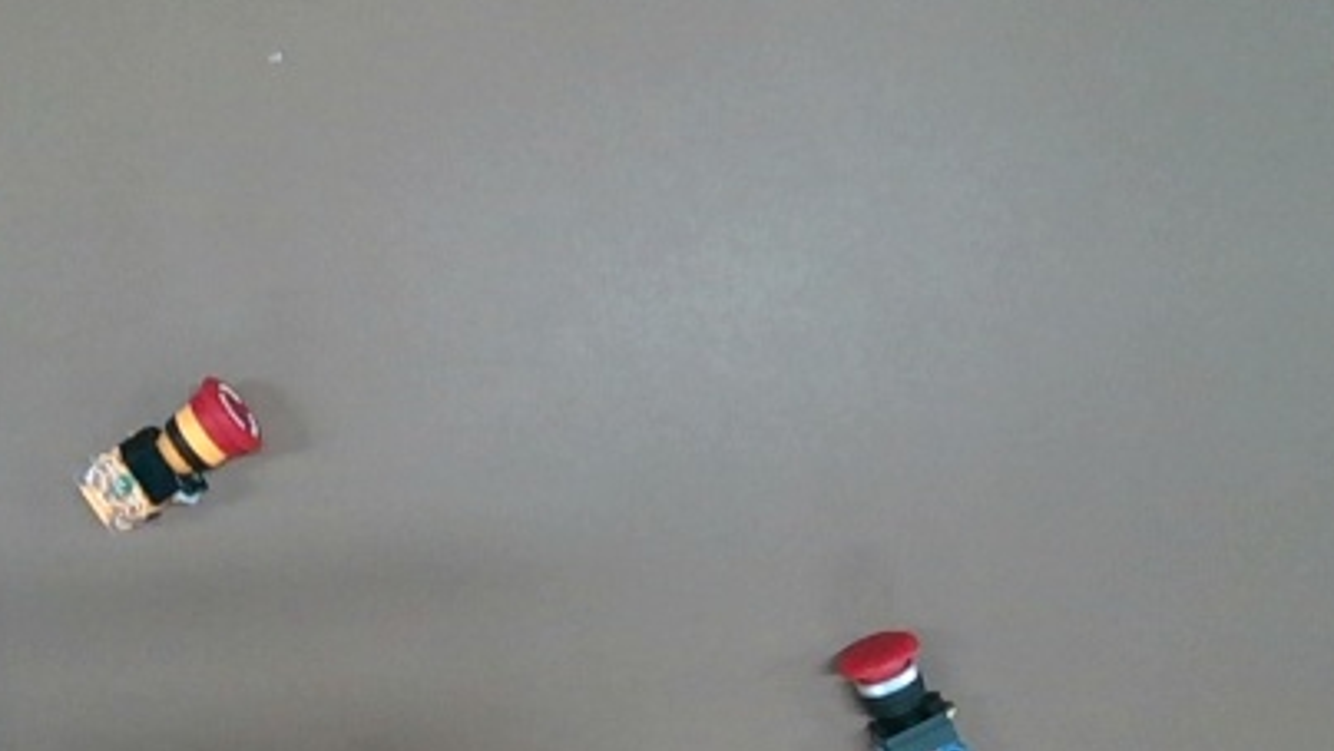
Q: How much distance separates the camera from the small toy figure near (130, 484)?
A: About 56.0 centimeters
